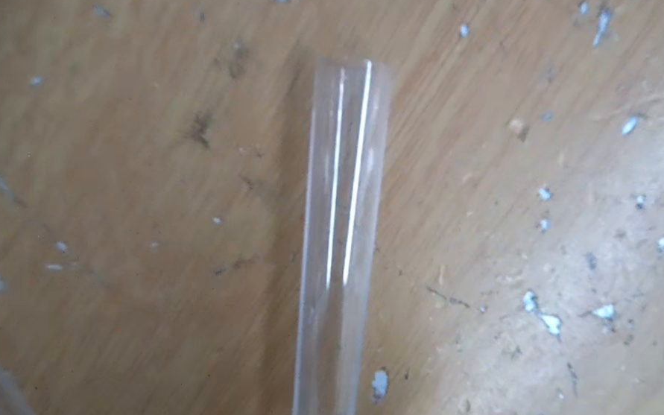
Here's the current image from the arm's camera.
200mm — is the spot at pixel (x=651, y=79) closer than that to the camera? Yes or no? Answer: yes
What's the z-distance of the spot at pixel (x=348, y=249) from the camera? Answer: 112mm
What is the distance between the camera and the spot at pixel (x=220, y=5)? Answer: 106mm
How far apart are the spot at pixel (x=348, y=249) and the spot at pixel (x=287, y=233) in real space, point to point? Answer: 14mm
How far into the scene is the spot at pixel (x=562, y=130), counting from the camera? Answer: 112mm
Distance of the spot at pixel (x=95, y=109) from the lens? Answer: 107mm
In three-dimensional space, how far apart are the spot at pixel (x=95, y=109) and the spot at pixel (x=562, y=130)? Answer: 98mm
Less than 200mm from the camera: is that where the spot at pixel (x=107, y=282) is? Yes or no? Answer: yes
